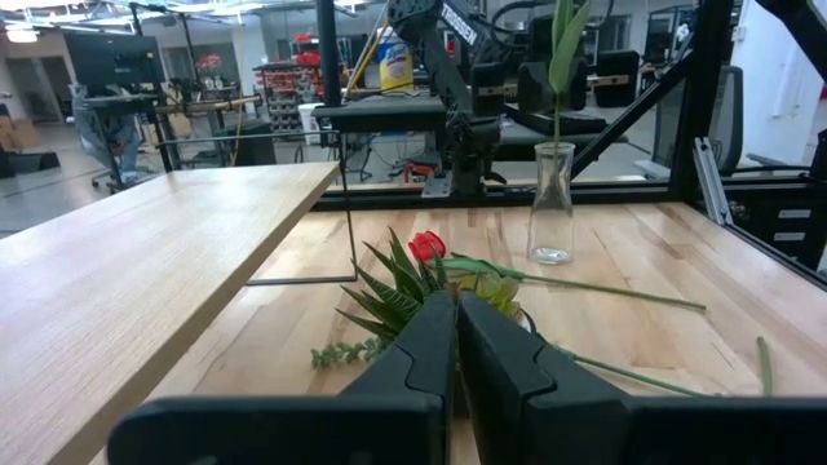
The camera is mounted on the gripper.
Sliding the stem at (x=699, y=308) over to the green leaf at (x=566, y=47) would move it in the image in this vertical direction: up.
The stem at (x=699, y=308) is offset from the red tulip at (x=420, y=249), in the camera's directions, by 12 inches right, 2 inches down and 5 inches back.
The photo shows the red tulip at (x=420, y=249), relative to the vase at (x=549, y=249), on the left.
